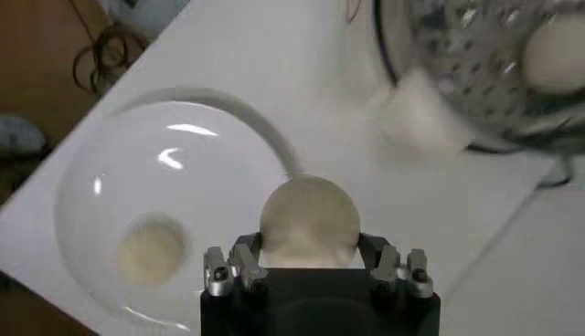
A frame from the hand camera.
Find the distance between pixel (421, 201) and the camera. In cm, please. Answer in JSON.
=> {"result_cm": 48.7}
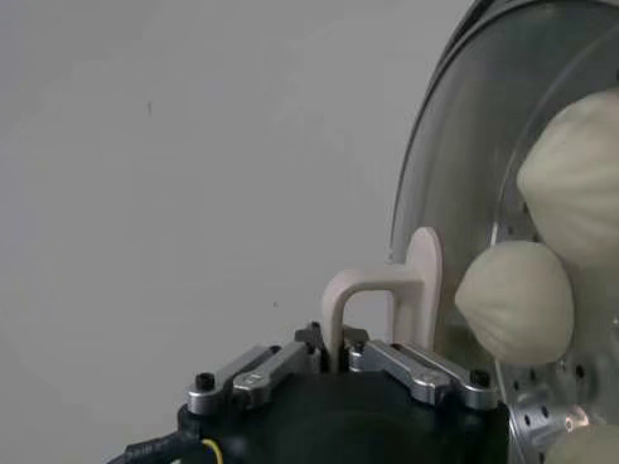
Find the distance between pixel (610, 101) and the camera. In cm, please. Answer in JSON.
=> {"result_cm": 16.3}
